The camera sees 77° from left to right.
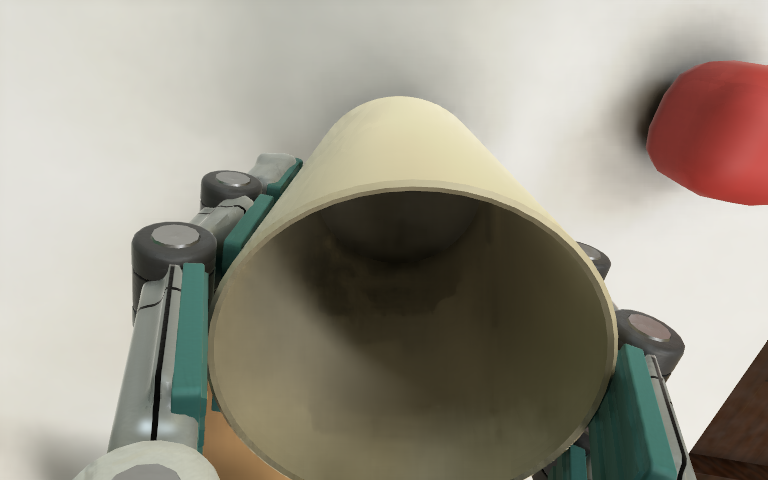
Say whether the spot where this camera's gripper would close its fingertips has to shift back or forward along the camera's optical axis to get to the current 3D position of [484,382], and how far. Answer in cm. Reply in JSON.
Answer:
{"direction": "back", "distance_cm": 2.2}

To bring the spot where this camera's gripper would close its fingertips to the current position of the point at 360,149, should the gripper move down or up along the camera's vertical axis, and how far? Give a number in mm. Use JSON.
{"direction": "up", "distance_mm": 28}

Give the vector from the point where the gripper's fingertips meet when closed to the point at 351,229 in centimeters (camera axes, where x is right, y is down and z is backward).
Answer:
(-1.5, -1.4, -4.0)

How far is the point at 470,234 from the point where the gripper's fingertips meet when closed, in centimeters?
4.7

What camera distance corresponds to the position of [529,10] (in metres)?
0.196

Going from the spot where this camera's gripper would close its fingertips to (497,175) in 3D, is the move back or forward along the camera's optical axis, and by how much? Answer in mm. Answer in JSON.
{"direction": "back", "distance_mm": 59}

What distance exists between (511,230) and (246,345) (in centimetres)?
8.3

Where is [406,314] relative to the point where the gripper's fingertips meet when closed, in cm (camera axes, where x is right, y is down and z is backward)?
(0.5, 1.6, -1.6)

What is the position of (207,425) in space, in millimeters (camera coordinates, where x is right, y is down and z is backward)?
(-108, 113, -294)

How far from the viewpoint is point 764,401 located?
4.131 ft

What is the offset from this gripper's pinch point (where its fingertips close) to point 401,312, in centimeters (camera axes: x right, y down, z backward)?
(0.3, 1.5, -1.7)

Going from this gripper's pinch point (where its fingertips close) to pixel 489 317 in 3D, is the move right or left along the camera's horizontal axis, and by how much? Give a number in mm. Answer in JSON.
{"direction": "right", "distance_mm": 29}

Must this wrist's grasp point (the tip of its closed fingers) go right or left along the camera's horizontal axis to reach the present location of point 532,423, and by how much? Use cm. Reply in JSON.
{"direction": "right", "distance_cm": 3.0}

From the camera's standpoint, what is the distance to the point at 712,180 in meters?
0.175

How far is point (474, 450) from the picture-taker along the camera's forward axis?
11.3 centimetres

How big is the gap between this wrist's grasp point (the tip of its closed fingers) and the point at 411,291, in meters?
0.030

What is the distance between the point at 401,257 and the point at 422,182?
0.397ft

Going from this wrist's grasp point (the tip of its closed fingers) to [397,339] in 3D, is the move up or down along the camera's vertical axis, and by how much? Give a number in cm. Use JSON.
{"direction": "down", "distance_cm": 2.2}

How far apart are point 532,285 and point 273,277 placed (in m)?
0.068

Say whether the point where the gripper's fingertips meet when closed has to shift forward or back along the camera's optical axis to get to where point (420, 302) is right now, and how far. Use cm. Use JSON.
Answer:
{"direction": "forward", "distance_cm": 2.1}
